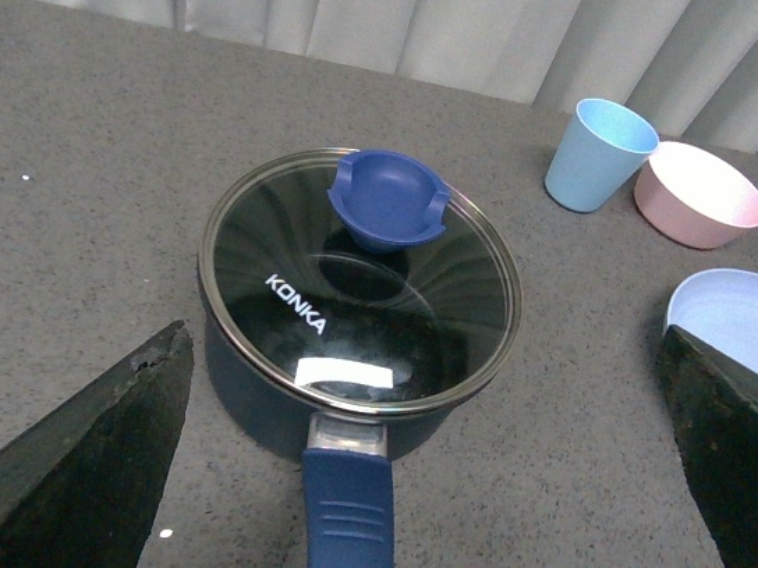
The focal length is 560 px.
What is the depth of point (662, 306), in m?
0.455
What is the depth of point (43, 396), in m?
0.279
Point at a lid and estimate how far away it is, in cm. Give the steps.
Pixel: (330, 300)
Edge pixels: (207, 229), (511, 343)
Size in pixels = sqrt((511 - 207)^2 + (343 - 229)^2) = 325 px
Actual size: about 16.0 cm
Distance = focal length * actual size / size in pixels = 560 * 16.0 / 325 = 27.6 cm
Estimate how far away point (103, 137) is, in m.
0.427
